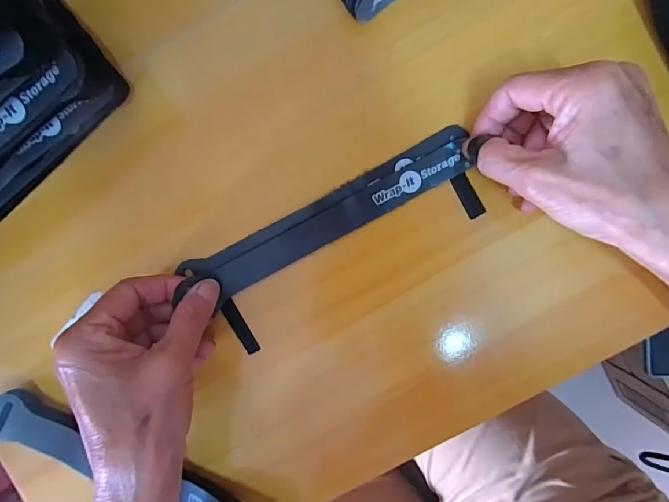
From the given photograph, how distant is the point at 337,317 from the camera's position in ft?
0.88

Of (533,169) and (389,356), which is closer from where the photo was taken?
(533,169)

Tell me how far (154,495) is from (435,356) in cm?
16.8

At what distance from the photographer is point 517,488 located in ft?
1.24

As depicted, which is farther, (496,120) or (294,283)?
(294,283)

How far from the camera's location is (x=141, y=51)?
251 millimetres

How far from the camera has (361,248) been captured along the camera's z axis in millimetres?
258

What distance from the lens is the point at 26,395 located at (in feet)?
0.87

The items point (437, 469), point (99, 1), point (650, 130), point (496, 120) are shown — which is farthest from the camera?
point (437, 469)

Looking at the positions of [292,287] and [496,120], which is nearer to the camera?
[496,120]

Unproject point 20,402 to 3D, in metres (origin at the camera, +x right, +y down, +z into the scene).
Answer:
(-0.193, 0.092, 0.260)

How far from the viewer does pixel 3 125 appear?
204 mm

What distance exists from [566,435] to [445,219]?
0.26 m

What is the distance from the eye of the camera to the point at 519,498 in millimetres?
376

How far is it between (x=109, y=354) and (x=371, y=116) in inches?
7.68

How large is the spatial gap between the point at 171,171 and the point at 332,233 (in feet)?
0.37

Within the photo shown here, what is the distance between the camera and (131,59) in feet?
0.82

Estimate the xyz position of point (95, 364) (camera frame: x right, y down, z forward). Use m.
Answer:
(-0.115, 0.054, 0.203)

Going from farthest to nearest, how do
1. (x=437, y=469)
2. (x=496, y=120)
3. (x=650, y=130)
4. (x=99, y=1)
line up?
(x=437, y=469) → (x=99, y=1) → (x=496, y=120) → (x=650, y=130)

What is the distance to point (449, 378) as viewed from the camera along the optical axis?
0.27 meters

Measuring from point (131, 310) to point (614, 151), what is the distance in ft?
0.82

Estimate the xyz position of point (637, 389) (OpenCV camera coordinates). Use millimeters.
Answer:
(472, 214, 674)

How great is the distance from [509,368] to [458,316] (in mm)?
43
